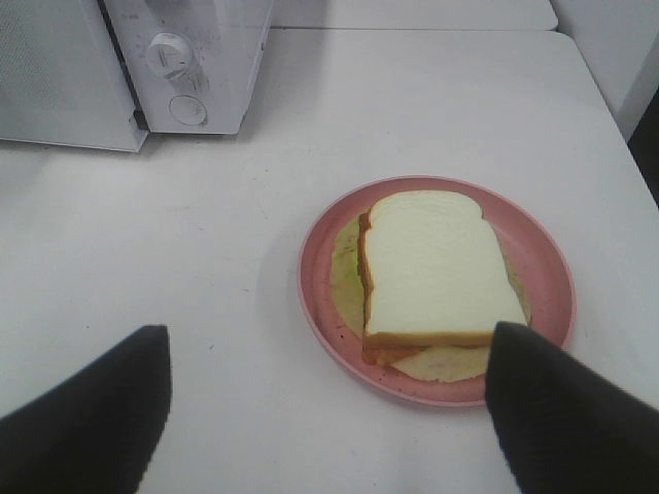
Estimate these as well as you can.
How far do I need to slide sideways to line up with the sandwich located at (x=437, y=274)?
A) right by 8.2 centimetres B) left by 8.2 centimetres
A
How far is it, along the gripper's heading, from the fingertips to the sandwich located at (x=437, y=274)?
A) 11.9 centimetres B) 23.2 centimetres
B
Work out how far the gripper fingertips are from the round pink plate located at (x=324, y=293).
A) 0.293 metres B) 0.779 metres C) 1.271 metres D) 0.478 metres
A
